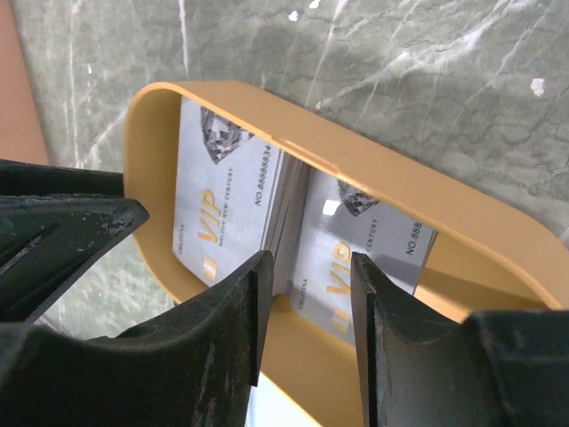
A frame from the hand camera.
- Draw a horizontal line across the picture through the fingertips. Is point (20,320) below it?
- Yes.
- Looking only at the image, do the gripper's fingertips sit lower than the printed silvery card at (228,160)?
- Yes.
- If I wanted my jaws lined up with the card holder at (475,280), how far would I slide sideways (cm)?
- It comes to 5.8 centimetres to the right.
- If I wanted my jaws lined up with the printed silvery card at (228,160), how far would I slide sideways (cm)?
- It comes to 3.2 centimetres to the left.
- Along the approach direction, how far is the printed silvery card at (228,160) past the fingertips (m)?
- About 0.029 metres along the axis.
